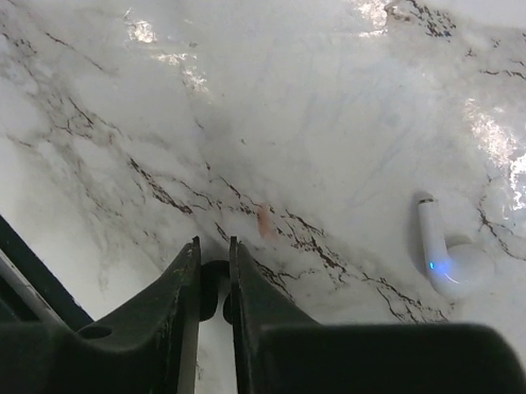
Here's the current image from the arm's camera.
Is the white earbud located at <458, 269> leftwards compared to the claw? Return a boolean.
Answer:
False
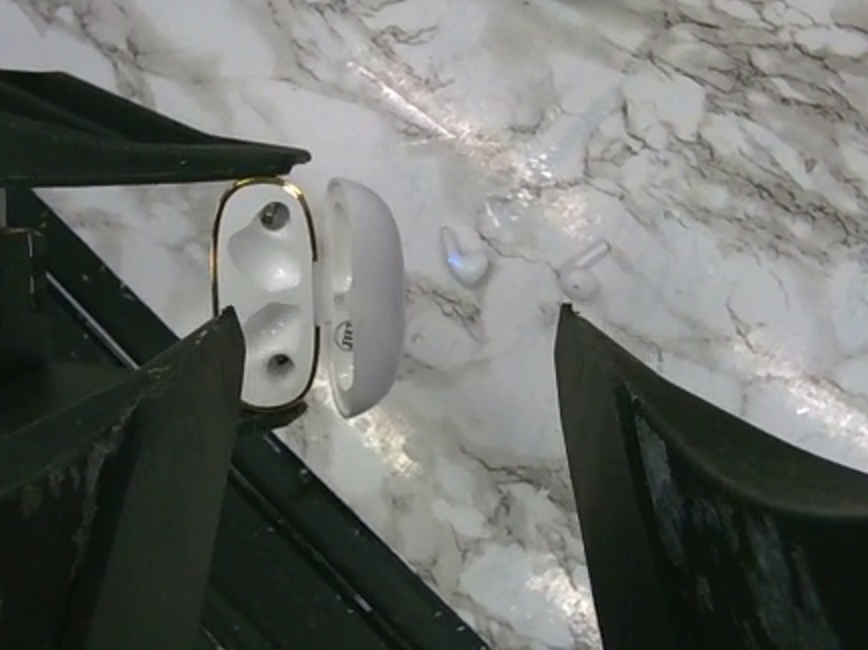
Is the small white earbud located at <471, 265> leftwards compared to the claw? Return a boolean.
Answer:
False
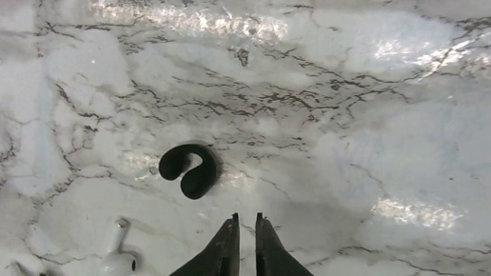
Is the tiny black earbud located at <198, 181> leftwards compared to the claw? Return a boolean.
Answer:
True
